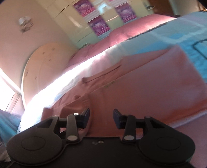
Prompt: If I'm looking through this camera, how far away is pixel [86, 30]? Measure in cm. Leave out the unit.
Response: 202.8

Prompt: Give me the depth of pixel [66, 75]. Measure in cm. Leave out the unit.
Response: 55.2

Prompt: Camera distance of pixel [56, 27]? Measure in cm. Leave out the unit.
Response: 172.9

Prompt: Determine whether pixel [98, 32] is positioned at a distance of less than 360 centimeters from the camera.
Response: Yep.

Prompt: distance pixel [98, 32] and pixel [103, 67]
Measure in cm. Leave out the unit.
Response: 216.4

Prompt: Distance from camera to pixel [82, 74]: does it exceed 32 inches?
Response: Nope.

